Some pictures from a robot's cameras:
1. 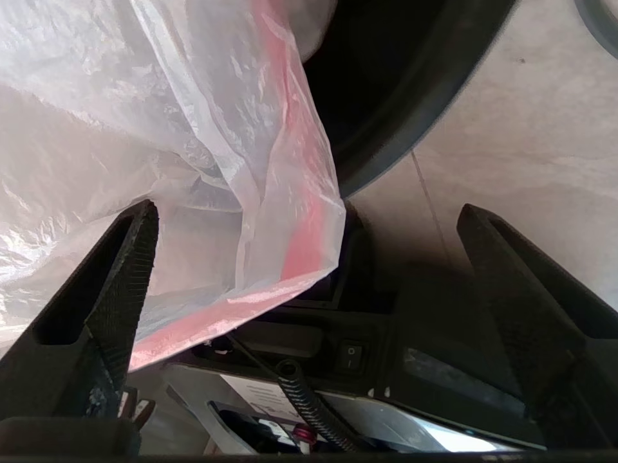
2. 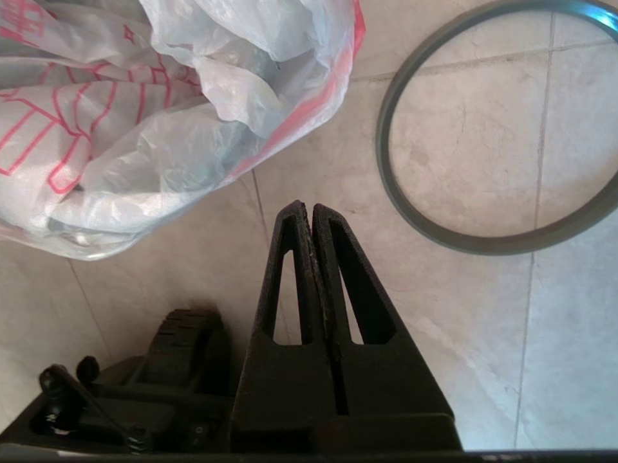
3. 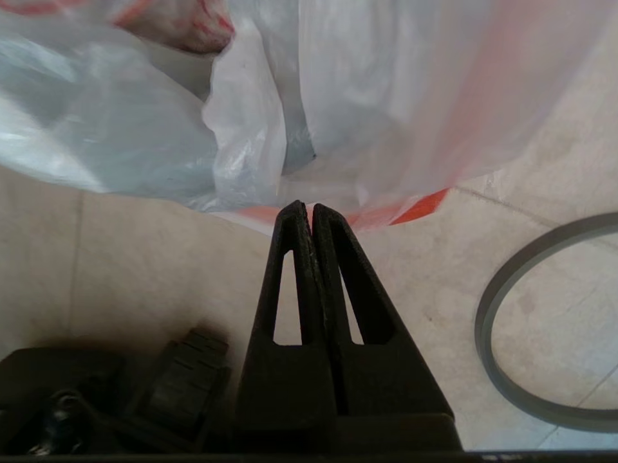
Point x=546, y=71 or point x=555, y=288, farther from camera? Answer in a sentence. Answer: Point x=555, y=288 is more distant.
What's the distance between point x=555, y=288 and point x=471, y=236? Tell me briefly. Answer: Close to 10.1 cm.
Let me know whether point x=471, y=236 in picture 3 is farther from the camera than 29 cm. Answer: Yes
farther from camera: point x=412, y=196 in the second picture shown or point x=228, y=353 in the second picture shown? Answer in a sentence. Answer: Point x=228, y=353 in the second picture shown lies farther out.
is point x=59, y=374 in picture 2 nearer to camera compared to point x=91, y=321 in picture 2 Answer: Yes
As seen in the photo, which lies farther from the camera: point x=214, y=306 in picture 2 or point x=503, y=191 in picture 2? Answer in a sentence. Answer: It would be point x=214, y=306 in picture 2.
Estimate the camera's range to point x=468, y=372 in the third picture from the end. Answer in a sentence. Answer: It's roughly 36.1 cm from the lens.
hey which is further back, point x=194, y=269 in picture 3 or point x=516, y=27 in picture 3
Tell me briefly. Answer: Point x=194, y=269 in picture 3, I'd say.
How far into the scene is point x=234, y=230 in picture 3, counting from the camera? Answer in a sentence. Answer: The camera is 44.1 cm from point x=234, y=230 in picture 3.
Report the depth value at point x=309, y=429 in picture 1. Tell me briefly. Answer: Depth: 42.3 cm.
